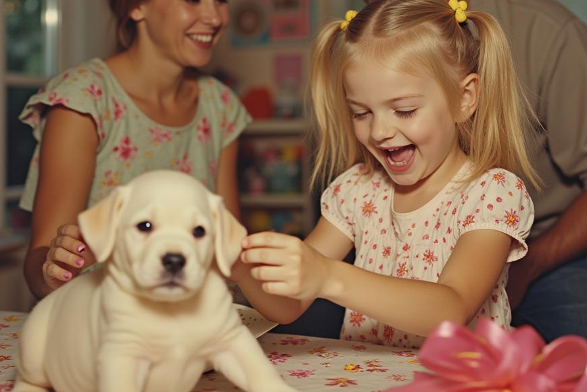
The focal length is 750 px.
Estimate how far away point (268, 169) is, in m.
3.836
